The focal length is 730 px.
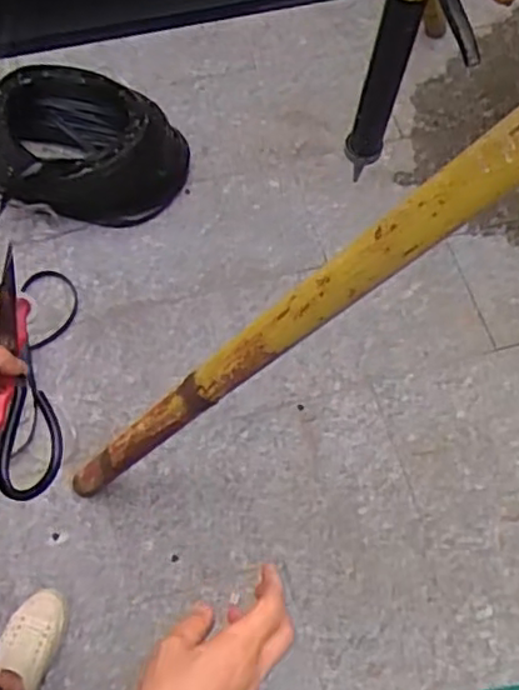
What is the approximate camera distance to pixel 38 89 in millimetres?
1739

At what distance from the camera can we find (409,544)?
1.47 m

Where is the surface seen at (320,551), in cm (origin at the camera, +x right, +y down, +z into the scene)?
(12.0, 40.6, 145.3)

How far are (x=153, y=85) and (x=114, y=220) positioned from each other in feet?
1.43

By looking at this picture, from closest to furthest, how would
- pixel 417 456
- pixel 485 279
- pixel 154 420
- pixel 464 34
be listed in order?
pixel 464 34 < pixel 154 420 < pixel 417 456 < pixel 485 279

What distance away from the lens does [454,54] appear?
1.93 meters

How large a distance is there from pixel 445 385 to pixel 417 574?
39.9cm

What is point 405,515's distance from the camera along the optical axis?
4.888ft

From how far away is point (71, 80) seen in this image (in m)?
1.75

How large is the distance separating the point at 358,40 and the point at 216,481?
1.17m

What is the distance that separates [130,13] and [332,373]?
1159mm

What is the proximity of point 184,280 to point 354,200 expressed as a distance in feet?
1.46

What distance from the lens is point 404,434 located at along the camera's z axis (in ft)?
5.07

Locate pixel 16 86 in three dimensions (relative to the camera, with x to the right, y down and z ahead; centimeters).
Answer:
(-58.6, -62.4, 172.7)

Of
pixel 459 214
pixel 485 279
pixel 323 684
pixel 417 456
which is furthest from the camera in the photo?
pixel 485 279

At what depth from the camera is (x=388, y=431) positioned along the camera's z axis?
5.073 ft

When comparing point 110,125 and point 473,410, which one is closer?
point 473,410

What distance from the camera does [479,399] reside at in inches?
62.65

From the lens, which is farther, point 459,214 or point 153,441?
point 153,441

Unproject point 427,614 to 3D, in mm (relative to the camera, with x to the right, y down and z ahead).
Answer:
(318, 513, 1420)

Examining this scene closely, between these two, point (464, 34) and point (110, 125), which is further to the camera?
point (110, 125)

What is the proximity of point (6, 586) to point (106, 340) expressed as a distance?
0.54 m

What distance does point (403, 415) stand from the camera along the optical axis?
5.132 feet
